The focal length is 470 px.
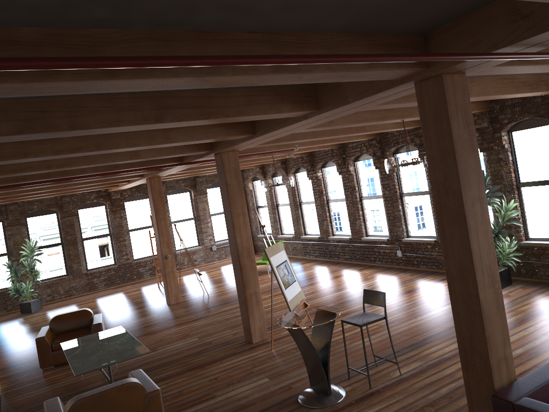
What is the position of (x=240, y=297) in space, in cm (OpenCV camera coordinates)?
(-54, 183, 767)

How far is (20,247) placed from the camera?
14.2 metres

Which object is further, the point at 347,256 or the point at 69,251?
the point at 69,251

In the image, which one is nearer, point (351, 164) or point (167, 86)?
point (167, 86)

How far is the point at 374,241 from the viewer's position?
11.9m

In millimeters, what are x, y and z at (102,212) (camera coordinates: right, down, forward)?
(-5641, 938, 15543)

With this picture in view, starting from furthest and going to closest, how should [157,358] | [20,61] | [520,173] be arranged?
[520,173], [157,358], [20,61]

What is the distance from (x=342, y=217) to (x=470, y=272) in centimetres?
946

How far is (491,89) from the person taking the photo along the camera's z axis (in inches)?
249

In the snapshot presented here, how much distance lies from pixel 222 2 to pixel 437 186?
2.39m

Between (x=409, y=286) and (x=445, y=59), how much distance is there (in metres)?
7.32

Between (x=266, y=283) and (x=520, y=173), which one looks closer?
(x=520, y=173)

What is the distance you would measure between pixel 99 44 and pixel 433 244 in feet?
30.2

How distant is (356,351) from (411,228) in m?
5.11

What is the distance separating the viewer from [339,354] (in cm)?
651

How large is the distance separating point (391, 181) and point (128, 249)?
910cm

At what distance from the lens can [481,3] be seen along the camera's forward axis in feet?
10.2

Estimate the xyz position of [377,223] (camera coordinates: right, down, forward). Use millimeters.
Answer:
(2606, 994, 11992)

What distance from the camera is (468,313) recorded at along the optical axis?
3813 mm

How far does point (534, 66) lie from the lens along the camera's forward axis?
4.40 m

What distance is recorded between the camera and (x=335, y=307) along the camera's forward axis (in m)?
8.85

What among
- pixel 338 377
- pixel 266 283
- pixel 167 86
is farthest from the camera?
pixel 266 283

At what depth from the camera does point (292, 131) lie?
613cm
